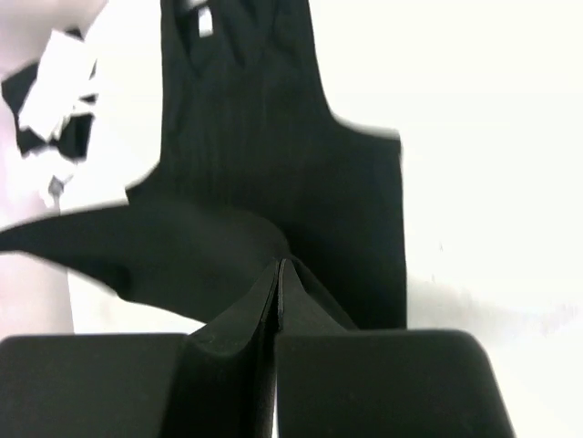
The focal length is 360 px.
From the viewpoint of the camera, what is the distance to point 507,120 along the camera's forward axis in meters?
0.22

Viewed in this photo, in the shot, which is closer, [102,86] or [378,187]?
[378,187]

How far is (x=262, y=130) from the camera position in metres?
0.34

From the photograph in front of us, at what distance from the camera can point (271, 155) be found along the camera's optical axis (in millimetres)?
337

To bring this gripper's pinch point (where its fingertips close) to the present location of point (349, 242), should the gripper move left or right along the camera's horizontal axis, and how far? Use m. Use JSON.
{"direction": "right", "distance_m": 0.049}

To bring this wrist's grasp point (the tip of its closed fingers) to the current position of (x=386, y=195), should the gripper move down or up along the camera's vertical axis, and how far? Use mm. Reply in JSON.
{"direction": "up", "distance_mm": 39}

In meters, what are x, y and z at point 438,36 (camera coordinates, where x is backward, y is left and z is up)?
(-0.239, -0.098, 0.125)

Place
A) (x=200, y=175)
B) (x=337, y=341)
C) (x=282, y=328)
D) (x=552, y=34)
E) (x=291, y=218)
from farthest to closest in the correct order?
1. (x=200, y=175)
2. (x=291, y=218)
3. (x=552, y=34)
4. (x=282, y=328)
5. (x=337, y=341)

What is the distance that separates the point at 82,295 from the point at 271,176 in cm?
52.7

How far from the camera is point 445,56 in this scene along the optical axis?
237 mm

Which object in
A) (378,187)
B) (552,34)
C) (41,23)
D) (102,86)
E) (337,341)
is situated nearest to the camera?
(337,341)

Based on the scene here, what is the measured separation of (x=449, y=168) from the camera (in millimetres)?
239

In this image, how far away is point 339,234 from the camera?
0.29 meters

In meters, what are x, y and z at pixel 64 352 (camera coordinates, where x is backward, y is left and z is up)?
(-0.033, 0.021, -0.012)

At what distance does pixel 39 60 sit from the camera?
623 millimetres

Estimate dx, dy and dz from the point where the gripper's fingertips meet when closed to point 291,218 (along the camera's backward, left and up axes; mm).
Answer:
(-173, -3, 23)

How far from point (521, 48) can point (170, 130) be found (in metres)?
0.37

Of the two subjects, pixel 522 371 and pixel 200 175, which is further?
pixel 200 175

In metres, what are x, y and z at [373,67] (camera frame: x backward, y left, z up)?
(-0.270, -0.061, 0.117)

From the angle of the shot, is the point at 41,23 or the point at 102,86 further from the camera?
the point at 41,23

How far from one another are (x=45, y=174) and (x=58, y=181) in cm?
2.8

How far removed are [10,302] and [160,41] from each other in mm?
586

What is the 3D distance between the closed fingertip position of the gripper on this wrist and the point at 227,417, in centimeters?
9.7

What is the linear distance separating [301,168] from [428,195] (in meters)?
0.11

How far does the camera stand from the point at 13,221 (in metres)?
0.71

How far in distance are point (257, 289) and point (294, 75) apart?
0.25 m

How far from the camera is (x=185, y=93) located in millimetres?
419
